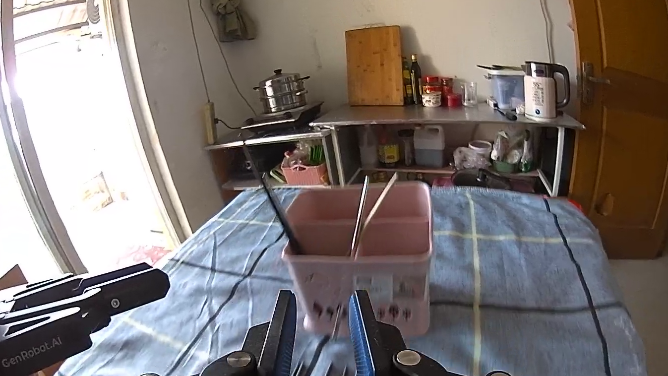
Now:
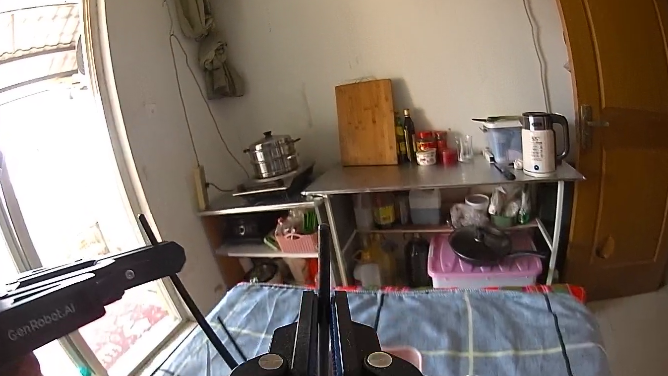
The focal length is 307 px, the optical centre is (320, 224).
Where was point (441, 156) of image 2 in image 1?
[446, 99]
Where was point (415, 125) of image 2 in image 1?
[422, 70]
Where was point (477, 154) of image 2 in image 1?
[481, 101]
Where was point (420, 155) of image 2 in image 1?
[426, 97]
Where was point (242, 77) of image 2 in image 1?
[254, 21]
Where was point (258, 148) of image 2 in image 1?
[268, 83]
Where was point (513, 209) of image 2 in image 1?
[514, 157]
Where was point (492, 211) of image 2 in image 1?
[494, 157]
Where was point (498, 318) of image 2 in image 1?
[500, 212]
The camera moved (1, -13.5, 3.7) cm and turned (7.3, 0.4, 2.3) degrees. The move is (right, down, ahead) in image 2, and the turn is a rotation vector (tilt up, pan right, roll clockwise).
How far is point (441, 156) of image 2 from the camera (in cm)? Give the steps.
In image 1: (446, 99)
Lens distortion: too large to triangulate
Depth ≈ 137.2 cm
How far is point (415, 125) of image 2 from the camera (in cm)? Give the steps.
In image 1: (422, 70)
Lens distortion: too large to triangulate
Depth ≈ 145.4 cm
